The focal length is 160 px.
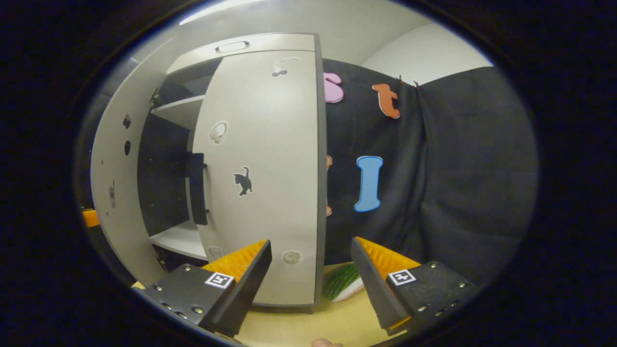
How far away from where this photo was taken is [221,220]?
0.816ft

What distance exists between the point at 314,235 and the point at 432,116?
1037 millimetres

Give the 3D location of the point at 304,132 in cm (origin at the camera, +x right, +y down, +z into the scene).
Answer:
(-0.8, -9.5, 27.8)

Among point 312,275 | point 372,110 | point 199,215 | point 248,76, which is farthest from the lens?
point 372,110

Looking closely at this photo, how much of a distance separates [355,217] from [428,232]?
1.616 feet

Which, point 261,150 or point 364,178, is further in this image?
point 364,178

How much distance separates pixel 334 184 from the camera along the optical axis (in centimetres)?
72.2

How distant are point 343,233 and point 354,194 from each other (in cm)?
25.0

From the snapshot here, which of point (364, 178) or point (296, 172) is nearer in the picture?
point (296, 172)

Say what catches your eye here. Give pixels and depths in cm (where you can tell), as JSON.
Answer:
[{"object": "tall light-grey cabinet", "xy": [262, 158], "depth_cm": 26.3}, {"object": "pale yellow wooden tabletop", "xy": [309, 322]}]

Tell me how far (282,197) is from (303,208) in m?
0.05

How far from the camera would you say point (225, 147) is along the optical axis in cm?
24.6

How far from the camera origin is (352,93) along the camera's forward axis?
2.262 ft

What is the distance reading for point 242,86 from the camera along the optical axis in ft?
0.81

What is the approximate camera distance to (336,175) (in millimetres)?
718

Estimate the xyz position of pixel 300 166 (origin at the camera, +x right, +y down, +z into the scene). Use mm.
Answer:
(-16, -21, 279)

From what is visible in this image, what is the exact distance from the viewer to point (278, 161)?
269 mm

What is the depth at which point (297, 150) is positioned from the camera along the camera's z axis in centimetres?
27.6
